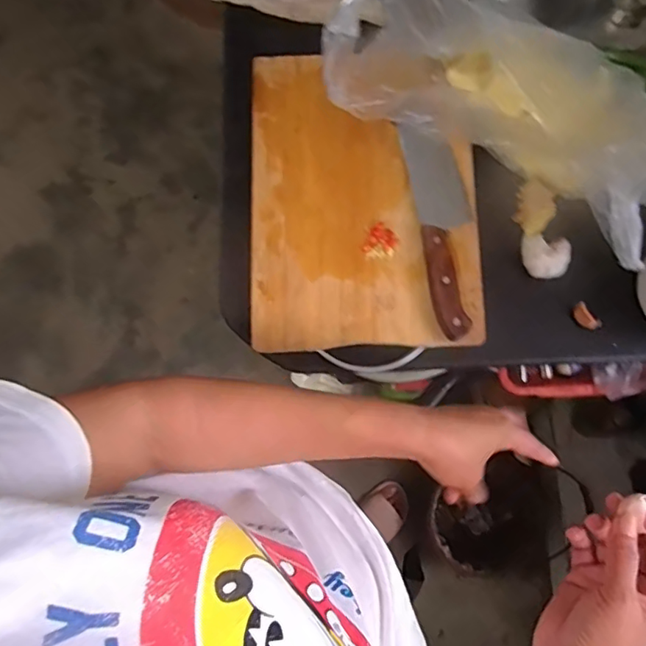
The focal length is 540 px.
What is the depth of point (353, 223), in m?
0.57
